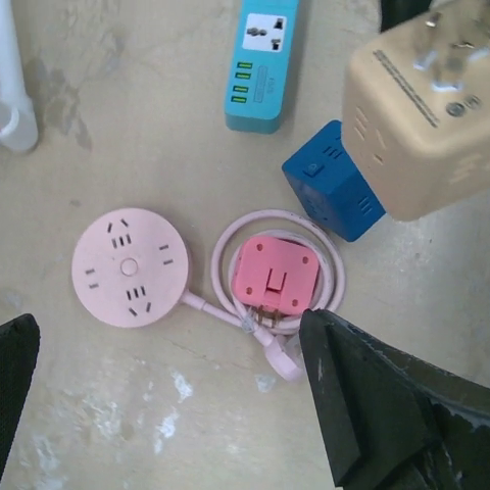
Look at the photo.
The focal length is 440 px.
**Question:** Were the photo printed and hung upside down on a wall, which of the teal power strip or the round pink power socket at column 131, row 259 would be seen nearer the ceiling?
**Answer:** the round pink power socket

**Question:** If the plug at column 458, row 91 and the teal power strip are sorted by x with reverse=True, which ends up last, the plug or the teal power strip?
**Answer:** the teal power strip

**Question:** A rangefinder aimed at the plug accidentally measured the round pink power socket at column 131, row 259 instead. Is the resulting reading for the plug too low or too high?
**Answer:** too high

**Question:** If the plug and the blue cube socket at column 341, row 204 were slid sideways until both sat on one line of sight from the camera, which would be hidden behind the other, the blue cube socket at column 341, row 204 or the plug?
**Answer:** the blue cube socket

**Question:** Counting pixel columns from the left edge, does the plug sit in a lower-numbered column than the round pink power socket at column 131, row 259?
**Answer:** no

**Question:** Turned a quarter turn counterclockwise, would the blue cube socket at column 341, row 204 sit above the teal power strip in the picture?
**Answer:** yes

